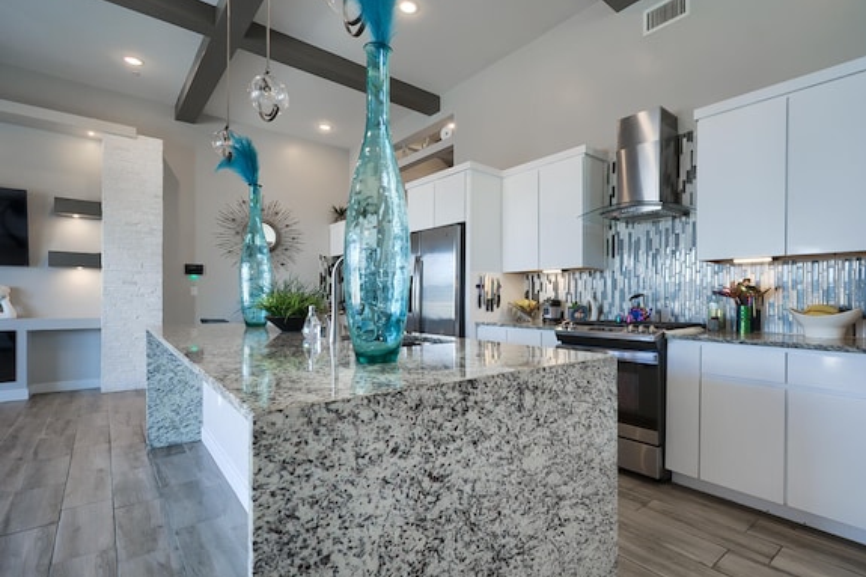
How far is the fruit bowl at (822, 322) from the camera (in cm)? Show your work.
Edge pixels: (792, 316), (861, 315)
Real span ≈ 35.6 cm
Apparent span = √((861 - 792)² + (316 - 315)²) = 69 px
Focal length ≈ 430 px
Depth = focal length · real span / apparent span = 430 · 35.6 / 69 = 221.9 cm
